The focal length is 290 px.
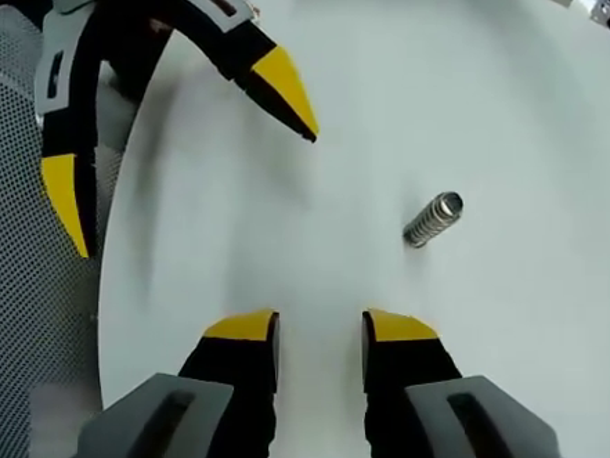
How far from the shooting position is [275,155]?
7.77 inches

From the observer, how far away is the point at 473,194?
0.595 feet

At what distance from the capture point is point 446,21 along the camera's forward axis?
0.784ft

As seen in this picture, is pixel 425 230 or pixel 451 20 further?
pixel 451 20

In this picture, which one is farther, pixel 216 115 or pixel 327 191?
pixel 216 115

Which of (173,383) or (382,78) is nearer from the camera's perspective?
(173,383)

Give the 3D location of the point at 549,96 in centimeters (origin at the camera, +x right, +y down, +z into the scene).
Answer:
(26.1, -12.8, 20.5)

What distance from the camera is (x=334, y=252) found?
17.6 cm

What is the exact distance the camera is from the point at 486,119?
0.199m

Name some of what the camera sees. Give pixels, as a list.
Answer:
- grey mesh chair (10,273)

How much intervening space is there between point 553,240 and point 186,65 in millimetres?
356

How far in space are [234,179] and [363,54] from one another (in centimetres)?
15.9

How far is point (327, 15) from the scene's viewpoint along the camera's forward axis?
24.4cm

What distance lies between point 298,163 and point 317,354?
0.403 ft

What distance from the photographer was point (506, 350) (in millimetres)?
149

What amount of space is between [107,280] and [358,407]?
18.7cm

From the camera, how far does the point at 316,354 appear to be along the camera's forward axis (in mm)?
159

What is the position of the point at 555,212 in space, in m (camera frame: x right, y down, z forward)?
(0.200, -0.004, 0.172)
